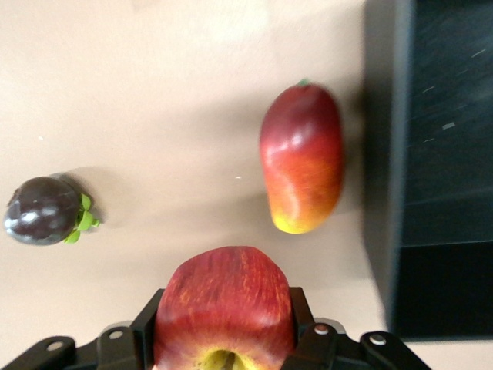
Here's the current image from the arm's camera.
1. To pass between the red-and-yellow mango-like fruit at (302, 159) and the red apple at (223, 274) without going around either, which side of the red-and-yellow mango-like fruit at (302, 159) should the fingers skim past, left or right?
Left
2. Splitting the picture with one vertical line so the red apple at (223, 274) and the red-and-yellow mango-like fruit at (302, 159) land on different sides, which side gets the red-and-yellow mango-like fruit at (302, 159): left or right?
Right
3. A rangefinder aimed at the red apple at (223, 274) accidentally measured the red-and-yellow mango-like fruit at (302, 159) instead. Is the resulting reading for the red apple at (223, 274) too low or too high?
Too high
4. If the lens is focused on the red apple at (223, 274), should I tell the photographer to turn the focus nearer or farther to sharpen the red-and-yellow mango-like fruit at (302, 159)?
Farther
